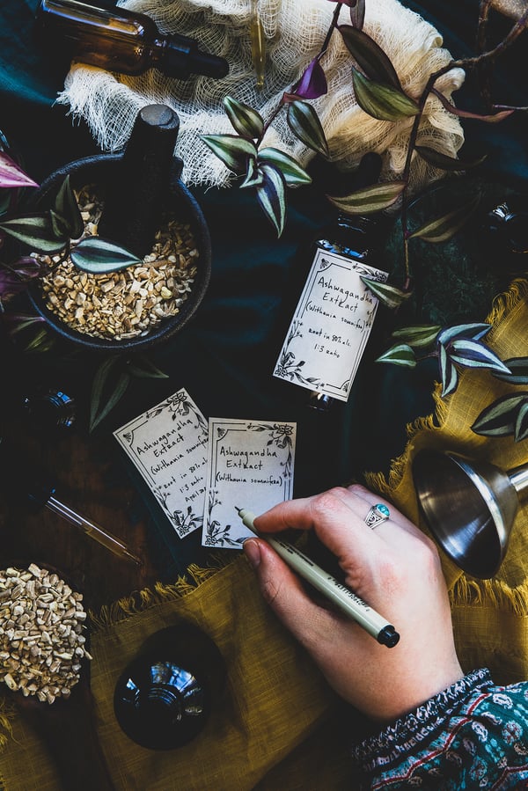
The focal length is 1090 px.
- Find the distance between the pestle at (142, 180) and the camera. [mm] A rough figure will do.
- 629 mm.
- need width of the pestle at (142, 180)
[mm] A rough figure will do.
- 29 mm.
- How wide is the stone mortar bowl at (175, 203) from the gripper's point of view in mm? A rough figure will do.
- 120 mm.
